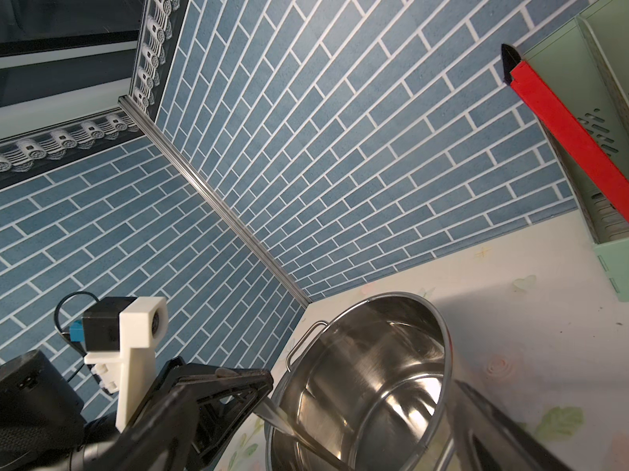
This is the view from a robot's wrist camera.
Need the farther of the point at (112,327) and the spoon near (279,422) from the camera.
spoon near (279,422)

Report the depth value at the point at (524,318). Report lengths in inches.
16.3

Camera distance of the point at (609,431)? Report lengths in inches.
10.3

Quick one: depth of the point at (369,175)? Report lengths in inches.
27.4

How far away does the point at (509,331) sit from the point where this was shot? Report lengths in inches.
16.3

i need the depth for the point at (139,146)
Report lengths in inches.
35.4

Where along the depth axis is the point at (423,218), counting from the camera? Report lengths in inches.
27.5

